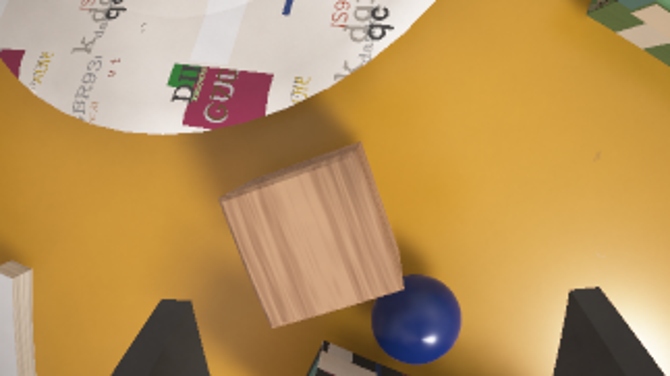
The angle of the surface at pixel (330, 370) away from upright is 0°.
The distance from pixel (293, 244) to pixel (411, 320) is 39 mm.
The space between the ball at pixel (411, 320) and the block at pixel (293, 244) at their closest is 5 mm.
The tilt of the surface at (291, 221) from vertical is 90°.
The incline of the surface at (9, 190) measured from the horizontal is 0°.
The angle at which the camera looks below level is 80°.
